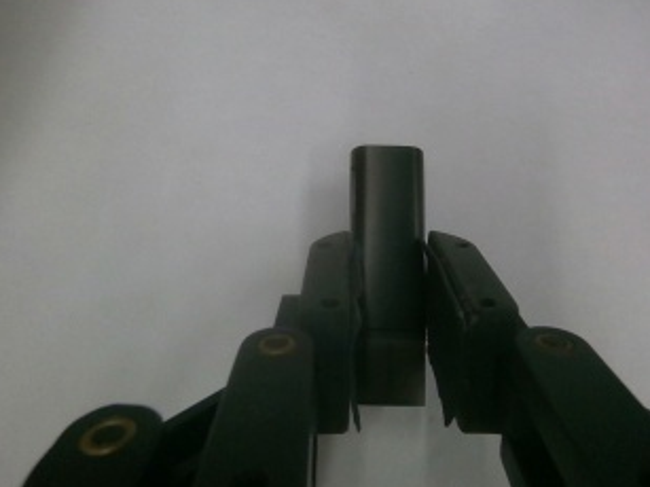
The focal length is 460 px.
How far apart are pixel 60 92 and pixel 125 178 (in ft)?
0.113

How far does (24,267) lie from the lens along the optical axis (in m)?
0.116

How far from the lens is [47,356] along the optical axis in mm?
110

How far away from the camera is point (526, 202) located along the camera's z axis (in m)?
0.136

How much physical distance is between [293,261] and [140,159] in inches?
2.01

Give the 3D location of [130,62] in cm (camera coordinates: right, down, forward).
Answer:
(-5.8, -5.4, 13.9)

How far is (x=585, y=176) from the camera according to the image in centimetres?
14.1

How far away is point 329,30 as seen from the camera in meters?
0.151

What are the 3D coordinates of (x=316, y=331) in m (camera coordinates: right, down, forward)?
(-0.001, 0.013, 0.069)

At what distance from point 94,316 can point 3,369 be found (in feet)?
0.072

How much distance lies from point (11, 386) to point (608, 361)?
0.150m

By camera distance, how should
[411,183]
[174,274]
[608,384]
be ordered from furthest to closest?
[174,274]
[411,183]
[608,384]

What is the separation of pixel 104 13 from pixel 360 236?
0.114 meters

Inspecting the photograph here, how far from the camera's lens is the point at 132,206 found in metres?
0.124

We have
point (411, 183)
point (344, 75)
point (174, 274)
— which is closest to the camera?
point (411, 183)

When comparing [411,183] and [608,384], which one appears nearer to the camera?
[608,384]

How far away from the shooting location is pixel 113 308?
11.5 centimetres

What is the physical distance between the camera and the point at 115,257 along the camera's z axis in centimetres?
11.9

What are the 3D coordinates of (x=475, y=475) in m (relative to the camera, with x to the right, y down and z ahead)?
(0.036, 0.056, 0.109)

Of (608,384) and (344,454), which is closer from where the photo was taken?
(608,384)

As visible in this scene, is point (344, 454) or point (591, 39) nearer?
point (344, 454)

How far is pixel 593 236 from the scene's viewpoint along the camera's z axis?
0.134 metres

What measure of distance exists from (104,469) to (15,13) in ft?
0.479
